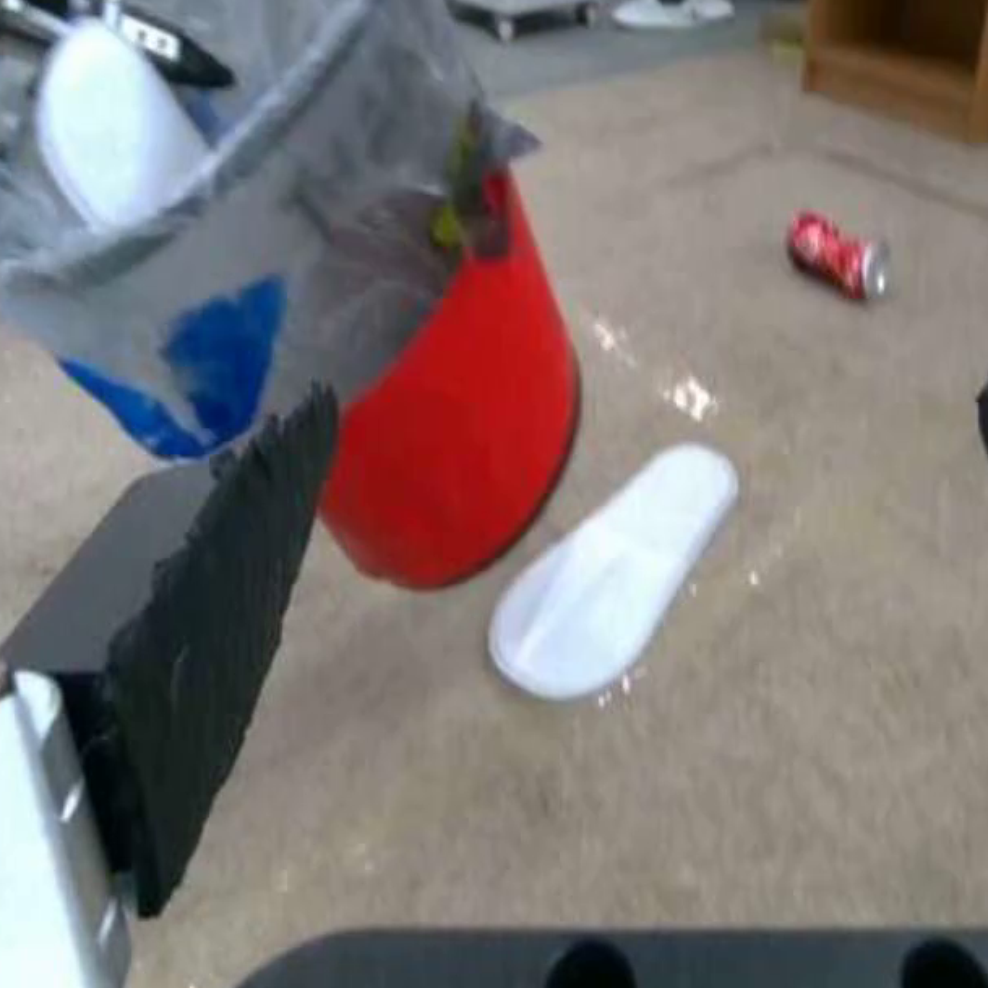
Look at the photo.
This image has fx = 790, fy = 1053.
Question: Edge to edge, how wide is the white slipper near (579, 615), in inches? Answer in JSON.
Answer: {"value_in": 3.8}

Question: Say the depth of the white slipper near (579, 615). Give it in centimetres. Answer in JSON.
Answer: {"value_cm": 59.4}

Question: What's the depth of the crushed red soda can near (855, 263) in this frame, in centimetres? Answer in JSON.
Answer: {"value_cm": 96.2}

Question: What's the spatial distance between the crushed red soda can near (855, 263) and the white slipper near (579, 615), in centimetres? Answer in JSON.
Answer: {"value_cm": 55.1}

